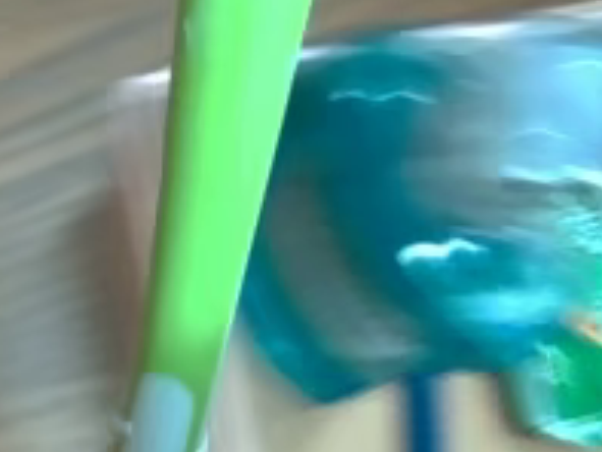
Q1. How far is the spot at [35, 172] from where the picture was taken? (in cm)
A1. 31.5 cm

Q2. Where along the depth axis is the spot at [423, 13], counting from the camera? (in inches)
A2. 14.6 in

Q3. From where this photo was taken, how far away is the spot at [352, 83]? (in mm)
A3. 219 mm

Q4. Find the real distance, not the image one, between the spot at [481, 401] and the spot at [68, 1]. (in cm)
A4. 19.1 cm

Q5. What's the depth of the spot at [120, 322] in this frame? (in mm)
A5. 311 mm

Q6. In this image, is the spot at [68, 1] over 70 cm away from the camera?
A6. No

